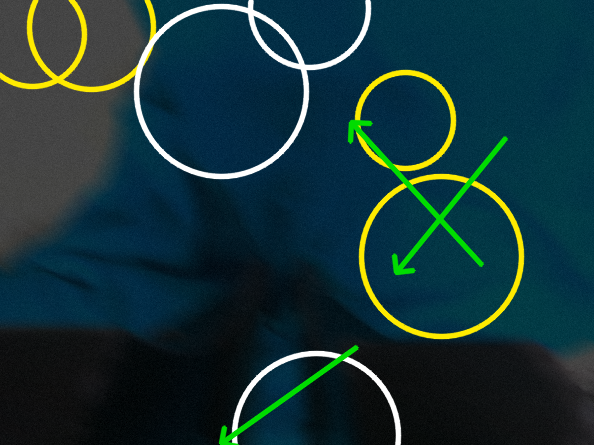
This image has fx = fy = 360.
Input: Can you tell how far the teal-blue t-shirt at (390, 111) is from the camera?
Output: approx. 18.3 centimeters
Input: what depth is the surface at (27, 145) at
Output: approx. 14.0 centimeters
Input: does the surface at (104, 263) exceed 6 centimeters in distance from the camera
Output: yes
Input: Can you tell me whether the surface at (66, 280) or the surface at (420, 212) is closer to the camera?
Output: the surface at (66, 280)
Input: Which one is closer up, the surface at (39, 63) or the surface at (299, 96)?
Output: the surface at (39, 63)
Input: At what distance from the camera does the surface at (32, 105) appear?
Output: approx. 13.7 centimeters
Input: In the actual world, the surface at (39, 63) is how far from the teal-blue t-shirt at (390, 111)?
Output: approx. 15.1 centimeters
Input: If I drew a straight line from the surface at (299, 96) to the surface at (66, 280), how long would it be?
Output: approx. 12.7 centimeters
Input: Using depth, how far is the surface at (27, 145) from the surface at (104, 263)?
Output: approx. 5.4 centimeters
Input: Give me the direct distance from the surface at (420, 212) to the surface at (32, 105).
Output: approx. 20.0 centimeters
